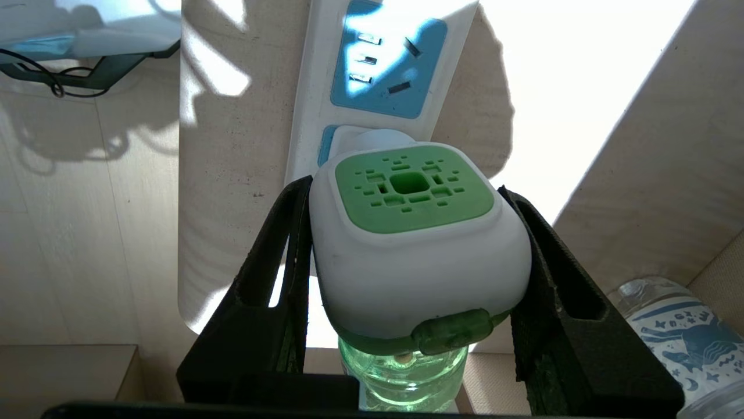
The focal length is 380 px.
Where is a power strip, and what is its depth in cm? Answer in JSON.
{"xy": [383, 45], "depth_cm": 14.8}
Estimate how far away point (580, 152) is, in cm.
20.3
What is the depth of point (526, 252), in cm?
8.7
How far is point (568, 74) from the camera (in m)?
0.173
